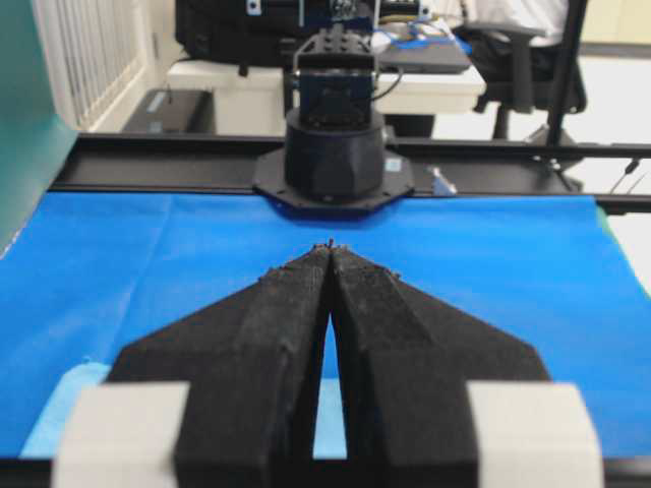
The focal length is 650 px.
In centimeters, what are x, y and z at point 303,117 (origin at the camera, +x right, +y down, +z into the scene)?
(-1.2, -14.2, 74.9)

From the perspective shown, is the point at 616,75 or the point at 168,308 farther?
the point at 616,75

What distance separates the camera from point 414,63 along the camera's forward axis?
4.728 feet

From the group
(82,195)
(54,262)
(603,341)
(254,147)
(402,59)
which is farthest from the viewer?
(402,59)

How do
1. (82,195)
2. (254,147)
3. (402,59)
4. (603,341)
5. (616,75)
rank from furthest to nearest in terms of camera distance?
(616,75) > (402,59) > (254,147) > (82,195) > (603,341)

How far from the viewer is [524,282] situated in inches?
25.79

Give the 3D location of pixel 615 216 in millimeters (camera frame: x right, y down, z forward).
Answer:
(361, -29, 773)

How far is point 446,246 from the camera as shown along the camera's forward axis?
2.345 ft

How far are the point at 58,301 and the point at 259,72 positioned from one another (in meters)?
1.052

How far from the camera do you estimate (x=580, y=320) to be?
60.2cm

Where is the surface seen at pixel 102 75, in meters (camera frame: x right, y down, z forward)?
(-0.449, -0.348, 1.368)

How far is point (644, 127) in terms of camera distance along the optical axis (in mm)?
2988

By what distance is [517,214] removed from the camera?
77.7cm

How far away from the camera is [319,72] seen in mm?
716

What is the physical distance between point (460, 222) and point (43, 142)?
0.542 metres

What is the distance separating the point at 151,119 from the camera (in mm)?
1414

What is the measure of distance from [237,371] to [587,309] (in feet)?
1.988

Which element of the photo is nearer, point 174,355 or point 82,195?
point 174,355

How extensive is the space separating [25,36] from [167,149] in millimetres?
235

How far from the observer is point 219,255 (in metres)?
0.701

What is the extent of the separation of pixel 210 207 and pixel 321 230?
0.148 metres

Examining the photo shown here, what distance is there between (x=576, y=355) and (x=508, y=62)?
55.70 inches

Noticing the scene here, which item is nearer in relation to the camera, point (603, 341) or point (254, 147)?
point (603, 341)
